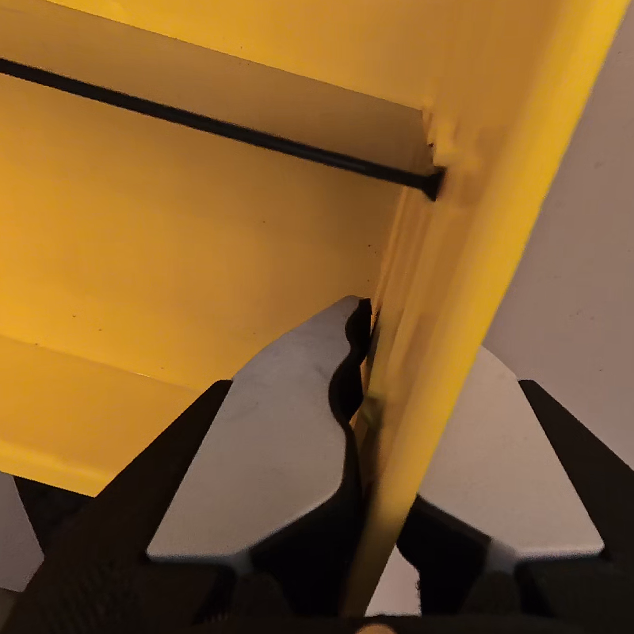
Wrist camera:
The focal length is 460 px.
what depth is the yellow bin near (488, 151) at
~53mm
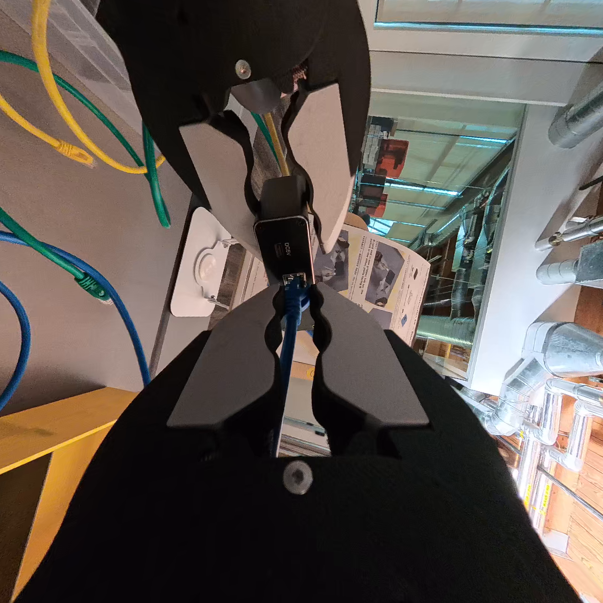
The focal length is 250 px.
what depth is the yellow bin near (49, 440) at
~233mm
